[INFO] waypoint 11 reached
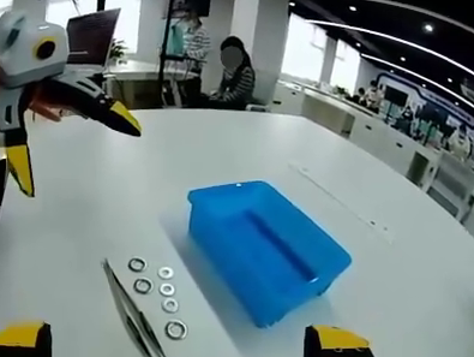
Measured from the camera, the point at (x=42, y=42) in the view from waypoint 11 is seventeen centimetres away.
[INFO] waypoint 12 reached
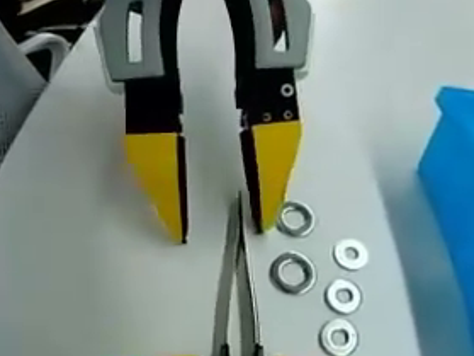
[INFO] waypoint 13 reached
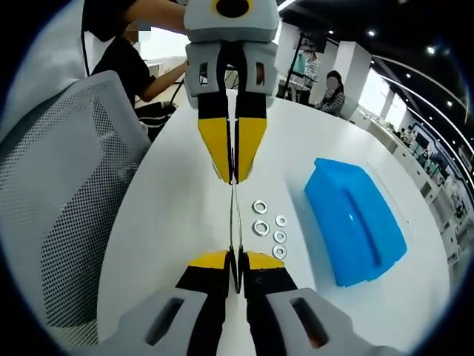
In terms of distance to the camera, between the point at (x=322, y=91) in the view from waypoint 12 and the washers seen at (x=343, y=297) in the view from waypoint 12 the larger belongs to the point at (x=322, y=91) in the view from waypoint 12.
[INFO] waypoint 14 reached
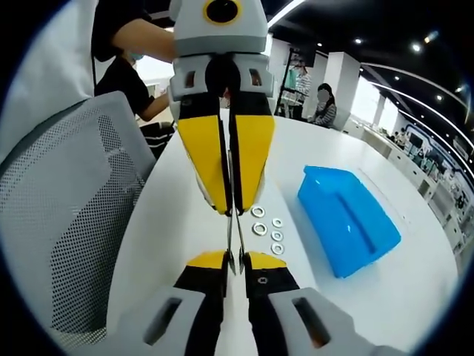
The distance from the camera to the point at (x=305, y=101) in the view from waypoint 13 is two hundred five centimetres.
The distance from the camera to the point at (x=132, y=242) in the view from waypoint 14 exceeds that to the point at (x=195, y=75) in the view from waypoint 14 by five centimetres.
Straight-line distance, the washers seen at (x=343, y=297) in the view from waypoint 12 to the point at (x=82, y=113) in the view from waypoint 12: nineteen centimetres.
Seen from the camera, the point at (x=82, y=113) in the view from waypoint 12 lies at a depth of twenty-one centimetres.
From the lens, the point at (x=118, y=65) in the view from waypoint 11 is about two hundred sixty-one centimetres away.
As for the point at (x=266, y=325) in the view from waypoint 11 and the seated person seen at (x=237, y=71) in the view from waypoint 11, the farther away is the seated person seen at (x=237, y=71) in the view from waypoint 11.
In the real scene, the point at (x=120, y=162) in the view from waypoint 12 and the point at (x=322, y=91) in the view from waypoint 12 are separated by fourteen centimetres, point to point.
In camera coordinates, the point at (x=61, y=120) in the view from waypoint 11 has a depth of fifty-eight centimetres.
